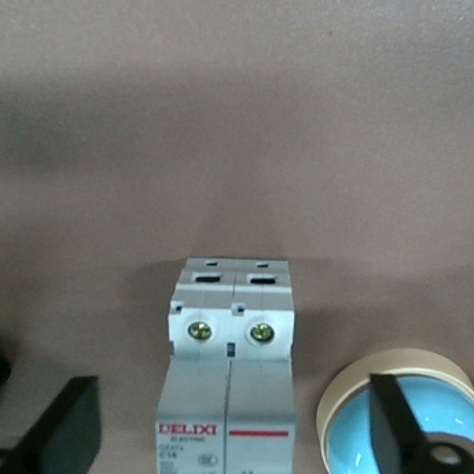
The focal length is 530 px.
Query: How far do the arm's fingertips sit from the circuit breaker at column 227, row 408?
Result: 1 inch
